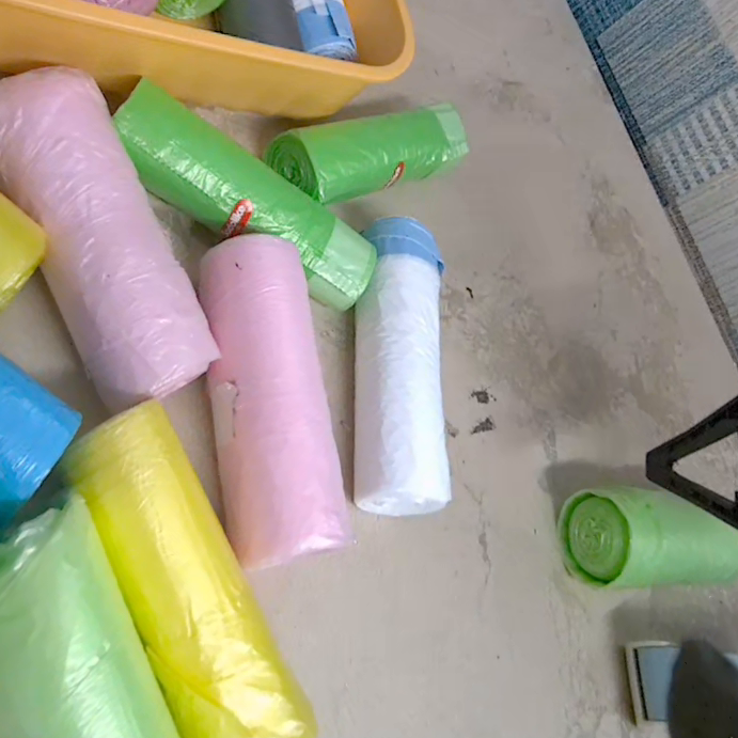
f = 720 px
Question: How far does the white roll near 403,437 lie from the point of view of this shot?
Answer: Looks like 13.4 inches.

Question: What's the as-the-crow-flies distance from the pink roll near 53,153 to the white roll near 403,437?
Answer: Around 7.7 inches, point to point.

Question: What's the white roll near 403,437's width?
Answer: Close to 1.7 inches.

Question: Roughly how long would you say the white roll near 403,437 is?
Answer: It comes to about 5.7 inches.

